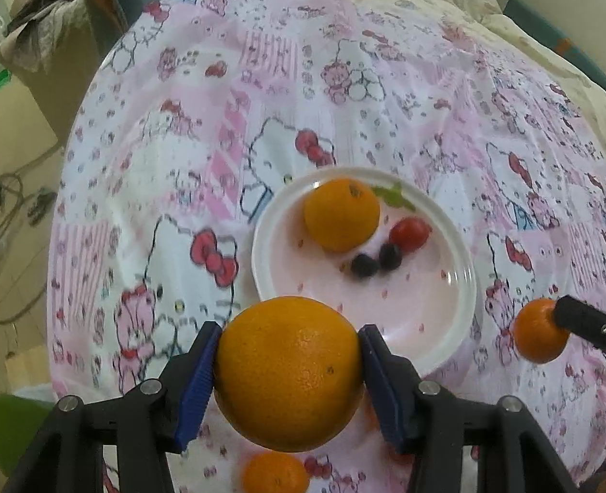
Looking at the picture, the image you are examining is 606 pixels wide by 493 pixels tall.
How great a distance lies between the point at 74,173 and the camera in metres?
0.230

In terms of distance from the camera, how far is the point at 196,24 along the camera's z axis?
11.79 inches

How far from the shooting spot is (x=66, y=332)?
0.205 meters

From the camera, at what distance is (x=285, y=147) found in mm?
292

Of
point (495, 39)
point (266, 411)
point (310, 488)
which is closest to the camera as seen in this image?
point (266, 411)

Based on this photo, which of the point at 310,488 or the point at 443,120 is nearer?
the point at 310,488

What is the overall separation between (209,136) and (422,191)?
218mm

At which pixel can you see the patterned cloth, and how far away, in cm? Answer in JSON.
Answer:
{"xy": [190, 148], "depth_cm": 25.3}

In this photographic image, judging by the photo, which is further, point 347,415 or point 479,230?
point 479,230

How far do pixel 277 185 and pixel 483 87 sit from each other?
0.432 metres

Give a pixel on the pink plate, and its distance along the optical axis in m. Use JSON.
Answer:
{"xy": [441, 311], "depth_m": 0.242}

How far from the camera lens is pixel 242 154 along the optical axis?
270 millimetres

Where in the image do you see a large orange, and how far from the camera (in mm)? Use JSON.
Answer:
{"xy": [289, 371], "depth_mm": 91}

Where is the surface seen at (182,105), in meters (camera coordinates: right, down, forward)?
(-0.126, -0.152, 0.273)

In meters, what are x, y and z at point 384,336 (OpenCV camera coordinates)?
(0.068, 0.074, 0.232)

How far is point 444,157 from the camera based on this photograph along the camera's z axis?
33.3 cm

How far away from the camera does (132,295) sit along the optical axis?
0.632ft

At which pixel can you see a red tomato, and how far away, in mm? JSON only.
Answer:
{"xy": [408, 233], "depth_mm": 256}

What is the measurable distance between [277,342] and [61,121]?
0.879 m

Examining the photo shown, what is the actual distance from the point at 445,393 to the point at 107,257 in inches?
9.94

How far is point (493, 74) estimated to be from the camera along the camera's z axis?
45.4 centimetres
